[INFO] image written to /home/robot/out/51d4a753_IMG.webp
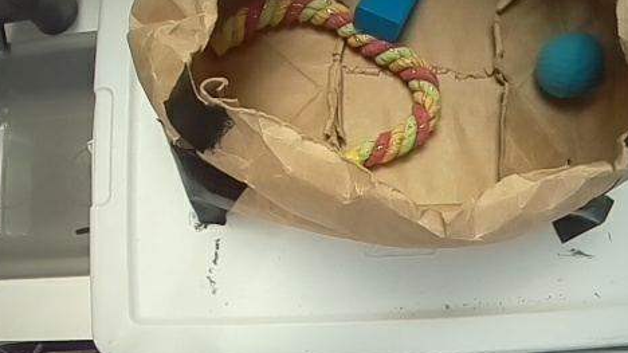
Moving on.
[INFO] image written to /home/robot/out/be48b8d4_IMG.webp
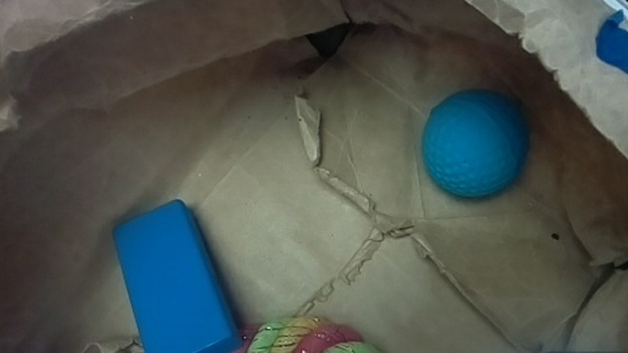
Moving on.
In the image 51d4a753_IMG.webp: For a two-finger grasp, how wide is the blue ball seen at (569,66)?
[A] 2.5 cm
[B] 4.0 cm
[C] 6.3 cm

B

